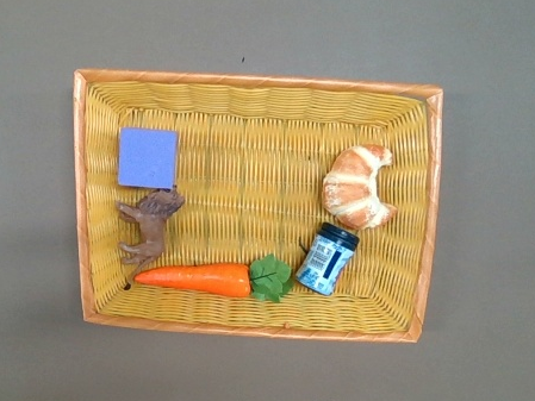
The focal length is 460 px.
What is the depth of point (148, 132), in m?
0.488
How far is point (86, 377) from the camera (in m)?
0.608
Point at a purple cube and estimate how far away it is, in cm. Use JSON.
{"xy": [149, 156], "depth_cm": 49.3}
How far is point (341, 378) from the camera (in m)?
0.599
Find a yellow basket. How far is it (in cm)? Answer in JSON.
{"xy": [255, 86], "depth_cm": 48.0}
